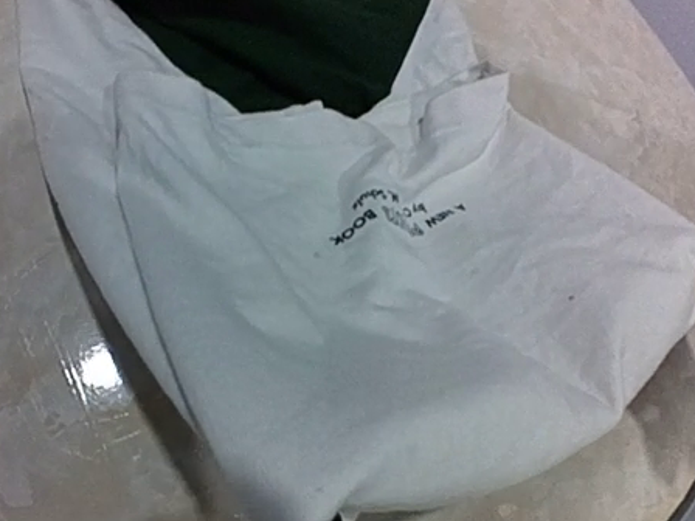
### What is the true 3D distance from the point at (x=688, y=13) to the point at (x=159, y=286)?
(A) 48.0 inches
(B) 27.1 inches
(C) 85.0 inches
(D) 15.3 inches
(B) 27.1 inches

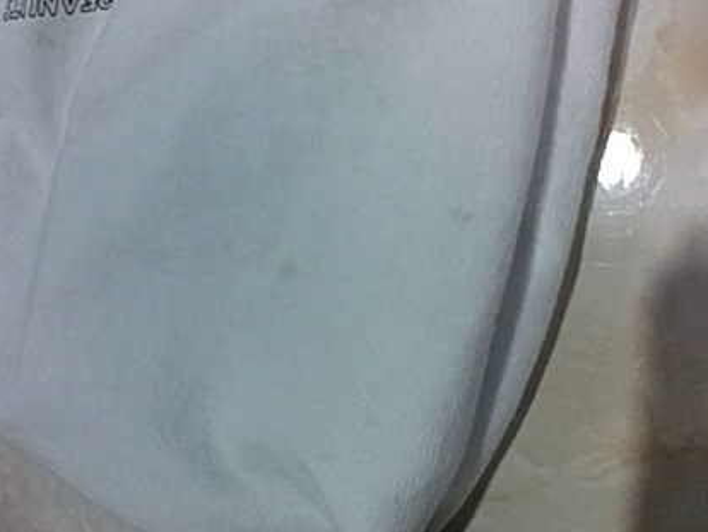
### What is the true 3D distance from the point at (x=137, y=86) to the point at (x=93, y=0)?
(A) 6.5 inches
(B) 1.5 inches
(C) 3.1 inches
(B) 1.5 inches

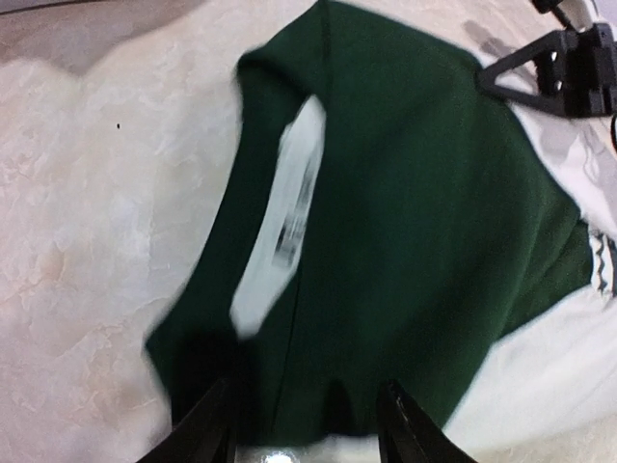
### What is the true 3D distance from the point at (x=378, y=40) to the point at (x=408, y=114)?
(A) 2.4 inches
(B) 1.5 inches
(A) 2.4 inches

